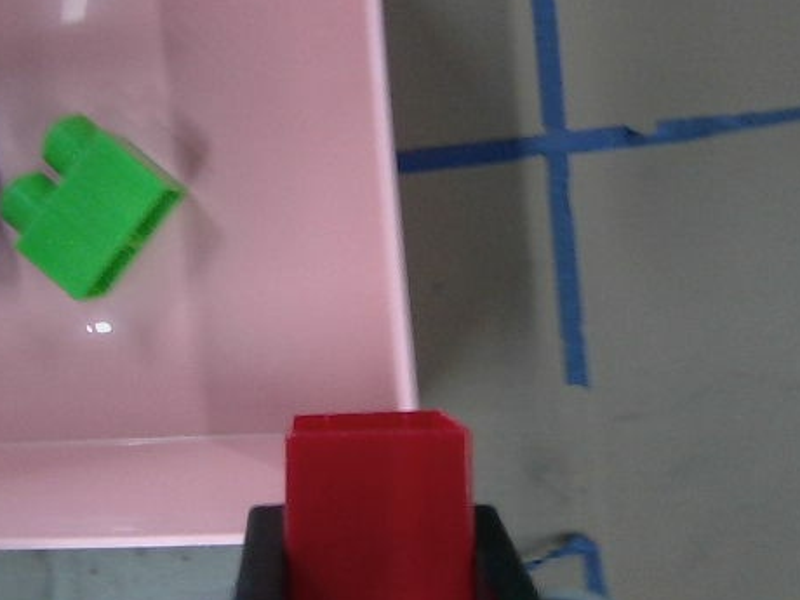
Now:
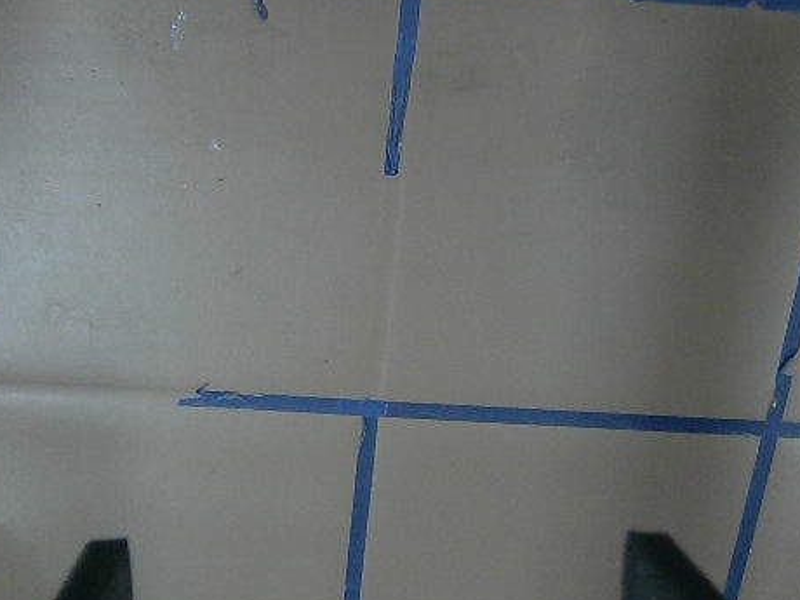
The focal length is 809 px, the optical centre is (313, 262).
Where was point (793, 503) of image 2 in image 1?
out of view
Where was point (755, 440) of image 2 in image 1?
out of view
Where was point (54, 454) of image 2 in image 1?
out of view
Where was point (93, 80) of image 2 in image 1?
out of view
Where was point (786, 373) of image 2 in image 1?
out of view
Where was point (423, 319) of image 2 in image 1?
out of view
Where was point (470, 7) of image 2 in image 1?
out of view
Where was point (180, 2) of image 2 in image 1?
out of view
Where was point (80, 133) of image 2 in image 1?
out of view
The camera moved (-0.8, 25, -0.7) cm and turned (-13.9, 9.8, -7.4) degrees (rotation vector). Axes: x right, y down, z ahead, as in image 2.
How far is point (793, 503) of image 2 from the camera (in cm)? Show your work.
In image 1: out of view, so can't triangulate
Depth ≈ 49.7 cm
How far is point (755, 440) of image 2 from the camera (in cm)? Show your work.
In image 1: out of view, so can't triangulate
Depth ≈ 48.4 cm
